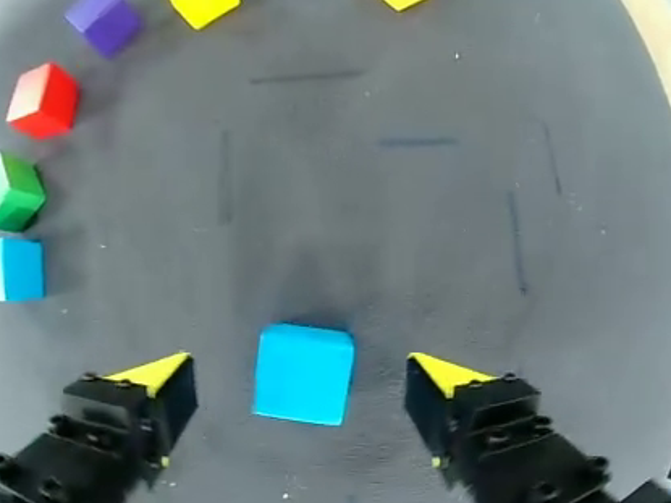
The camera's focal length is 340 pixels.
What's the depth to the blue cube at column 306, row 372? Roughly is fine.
About 11cm.

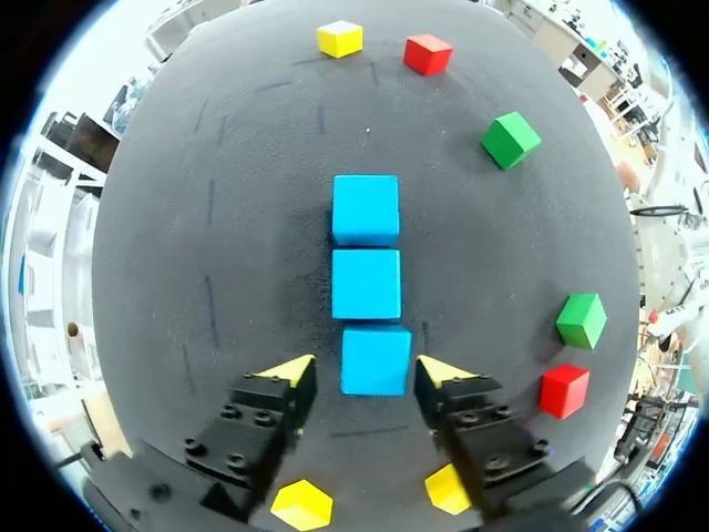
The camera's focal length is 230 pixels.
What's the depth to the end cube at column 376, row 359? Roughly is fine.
About 9cm.

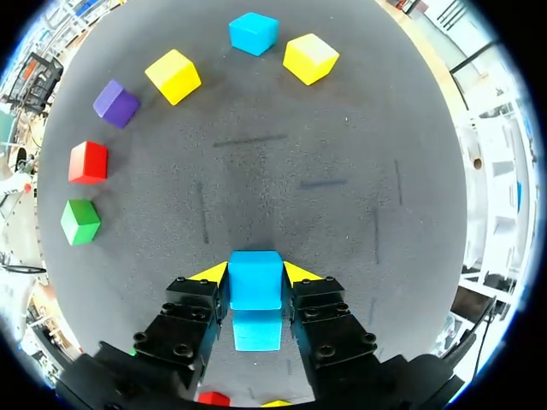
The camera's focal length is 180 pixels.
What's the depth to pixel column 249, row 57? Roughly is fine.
About 12cm.

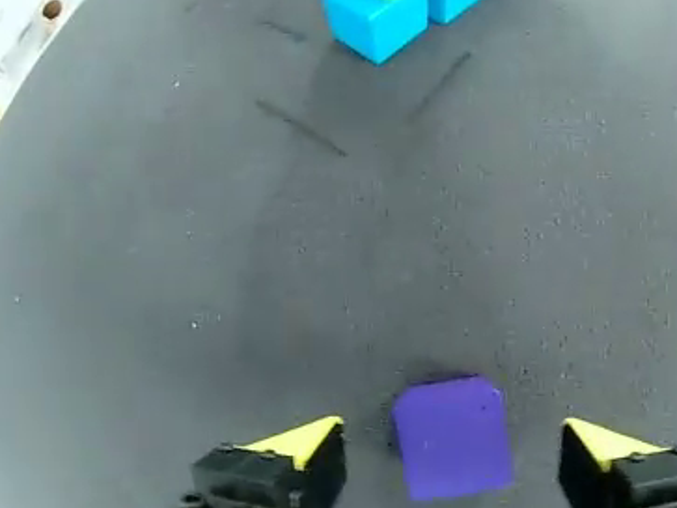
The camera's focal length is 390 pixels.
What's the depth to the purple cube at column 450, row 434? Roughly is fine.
About 9cm.

